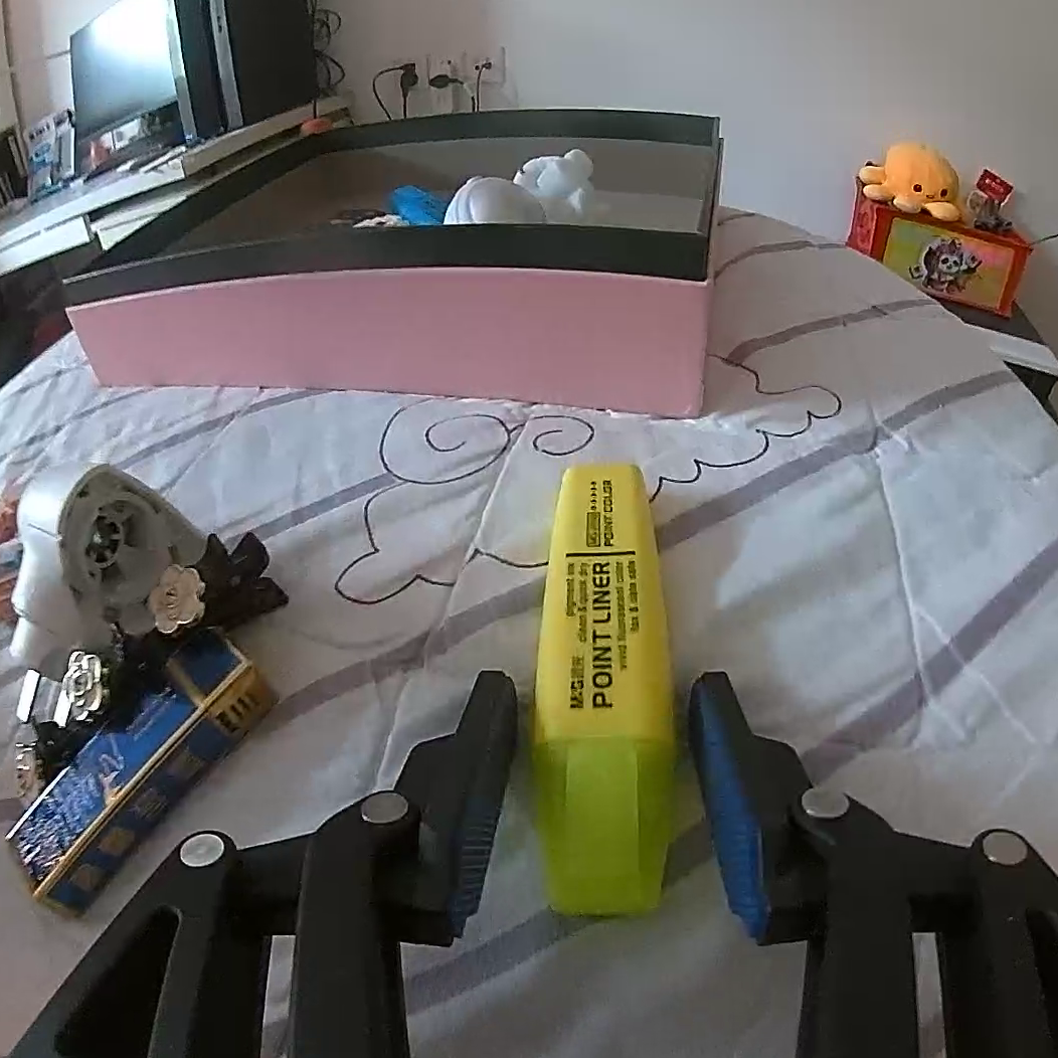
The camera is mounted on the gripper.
Query: Does a 6 cm opening suffice to grasp the yellow highlighter at [601, 725] across its width?
Result: Yes
Query: which of the plush at [914, 176] and the yellow highlighter at [601, 725] does the camera see from farther away
Result: plush
Query: Distance of the blue box at [121, 784] relative to the yellow highlighter at [601, 725], in centimeters?
Result: 9.8
Query: From the camera, how far is the blue box at [121, 784], in centimeters?
Result: 8.9
